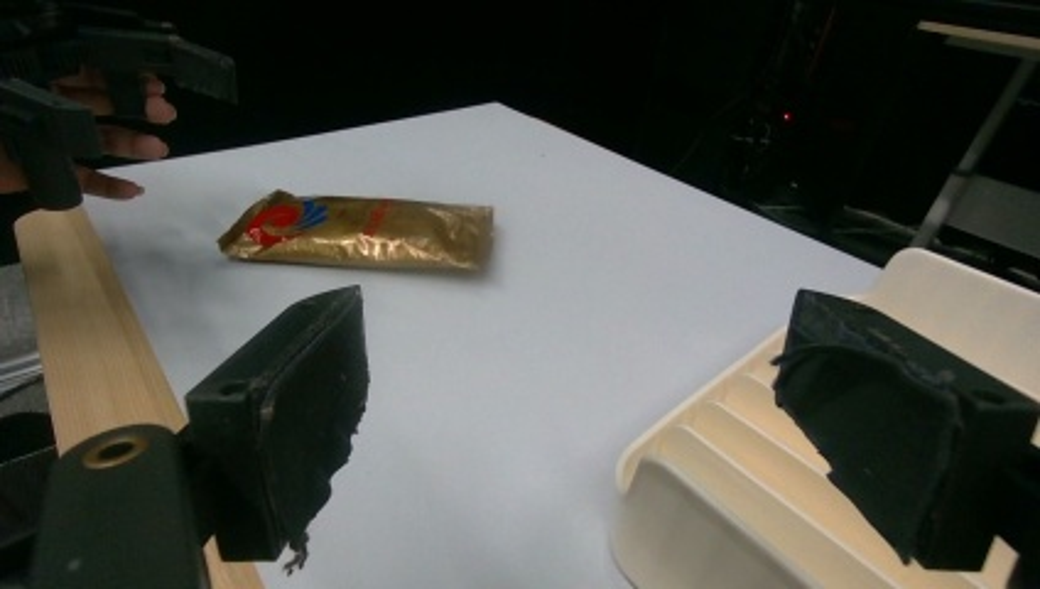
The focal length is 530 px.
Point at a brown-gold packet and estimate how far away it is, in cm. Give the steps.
Location: (315, 229)
Edge pixels: (235, 223), (489, 239)
Size in pixels = sqrt((489 - 235)^2 + (239 - 223)^2) = 255 px
Real size: about 19.4 cm
Distance = focal length * real size / size in pixels = 530 * 19.4 / 255 = 40.3 cm
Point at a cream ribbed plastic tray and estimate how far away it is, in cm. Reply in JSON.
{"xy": [739, 519], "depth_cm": 15.3}
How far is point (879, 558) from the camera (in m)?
0.194
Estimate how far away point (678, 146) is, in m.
1.595
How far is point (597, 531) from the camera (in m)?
0.243
